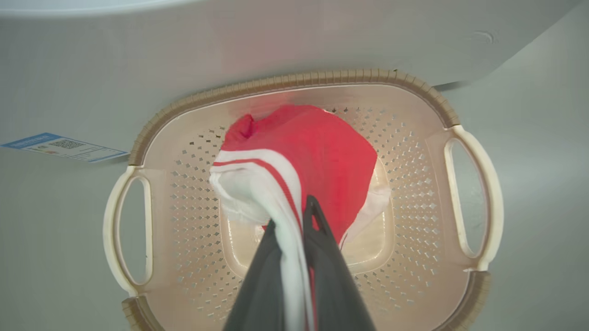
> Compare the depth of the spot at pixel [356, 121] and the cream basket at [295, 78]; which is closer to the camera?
cream basket at [295, 78]
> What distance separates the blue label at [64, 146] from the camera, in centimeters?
22.5
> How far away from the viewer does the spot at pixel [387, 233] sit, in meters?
0.257
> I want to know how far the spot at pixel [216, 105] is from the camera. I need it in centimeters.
18.4
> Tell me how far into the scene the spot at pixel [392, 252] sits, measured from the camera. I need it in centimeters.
24.9
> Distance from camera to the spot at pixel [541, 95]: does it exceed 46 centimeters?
no
